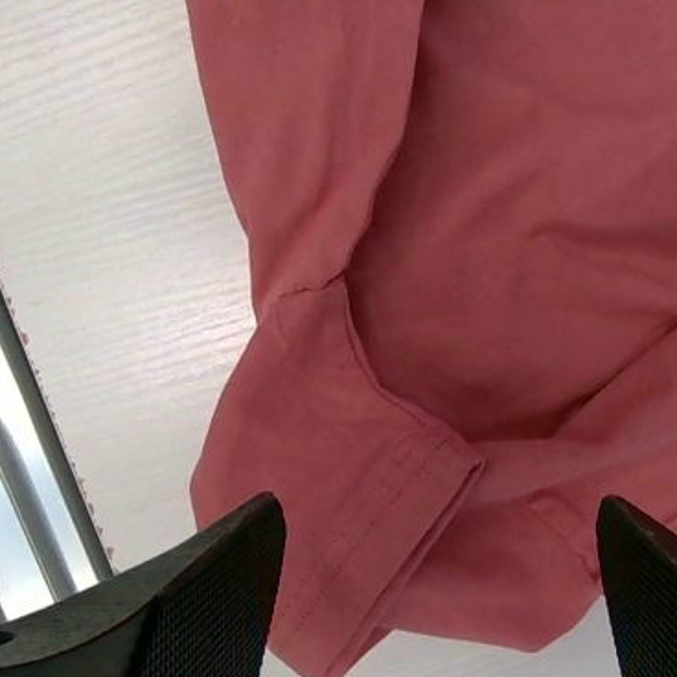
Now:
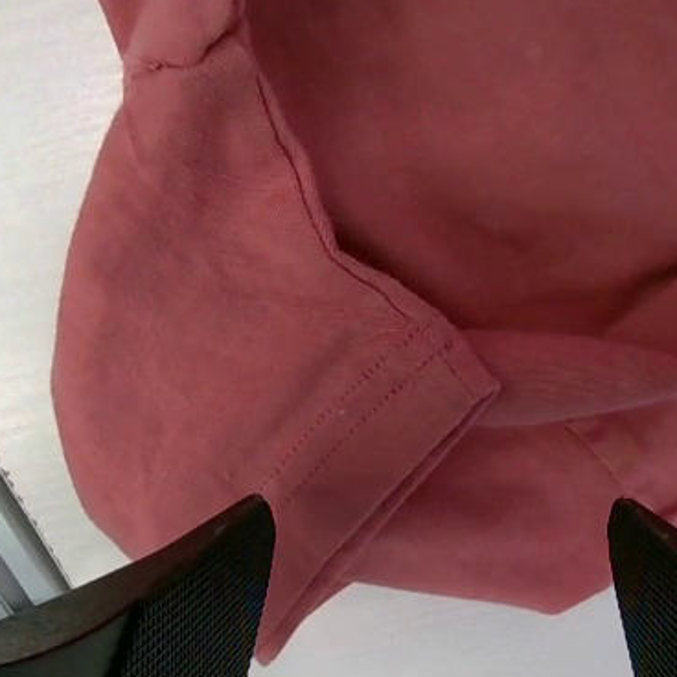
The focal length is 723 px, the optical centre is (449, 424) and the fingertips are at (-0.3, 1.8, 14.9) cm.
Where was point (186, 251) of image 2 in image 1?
[290, 396]
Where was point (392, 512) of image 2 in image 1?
[419, 561]
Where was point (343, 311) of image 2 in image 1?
[383, 425]
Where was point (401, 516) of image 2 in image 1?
[425, 569]
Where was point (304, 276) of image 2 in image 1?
[360, 407]
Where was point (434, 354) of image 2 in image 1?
[442, 442]
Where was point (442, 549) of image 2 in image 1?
[453, 597]
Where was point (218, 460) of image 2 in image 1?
[305, 528]
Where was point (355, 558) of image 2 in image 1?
[394, 600]
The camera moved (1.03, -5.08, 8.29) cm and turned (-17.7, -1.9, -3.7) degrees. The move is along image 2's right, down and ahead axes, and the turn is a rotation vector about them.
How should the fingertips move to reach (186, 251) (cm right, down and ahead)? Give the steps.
Match in image 1: (290, 396)
Lens distortion: small
Corrected for the turn = (290, 396) rotated by (17.7, 1.9, 3.7) degrees = (315, 153)
Disparity in x = 315 - 186 = 129 px
Pixels from centre = 315 - 449 = -134 px
Depth = (focal length * move right - pixels from centre * move ahead) / disparity = (723 * 1.03 - (-134) * 8.29) / 129 = (744.69 - (-1110.86)) / 129 = 1855.55 / 129 = 14.4 cm
Right of the camera = (x - centre x) * depth / focal length = (186 - 449) * 14.4 / 723 = -5.2 cm
Down from the camera = (y - centre y) * depth / focal length = (251 - 424) * 14.4 / 723 = -3.4 cm
Offset = (right, down, depth) - fingertips = (-5.2, -3.4, 14.4) - (-0.3, 1.8, 14.9) = (-4.9, -5.2, -0.5) cm
Between the fingers? no
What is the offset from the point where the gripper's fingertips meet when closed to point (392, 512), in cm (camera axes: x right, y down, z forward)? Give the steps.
Match in image 1: (419, 561)
Lens distortion: small
Corrected for the turn = (419, 561) rotated by (17.7, 1.9, 3.7) degrees = (442, 334)
Disparity in y = 334 - 512 = -178 px
Pixels from centre = 334 - 424 = -90 px
Depth = (focal length * move down - pixels from centre * move ahead) / disparity = (723 * (-5.08) - (-90) * 8.29) / (-178) = (-3672.84 - (-746.1)) / (-178) = -2926.74 / (-178) = 16.4 cm
Right of the camera = (x - centre x) * depth / focal length = (392 - 449) * 16.4 / 723 = -1.3 cm
Down from the camera = (y - centre y) * depth / focal length = (512 - 424) * 16.4 / 723 = 2.0 cm
Offset = (right, down, depth) - fingertips = (-1.3, 2.0, 16.4) - (-0.3, 1.8, 14.9) = (-1.0, 0.2, 1.5) cm
Between the fingers? maybe
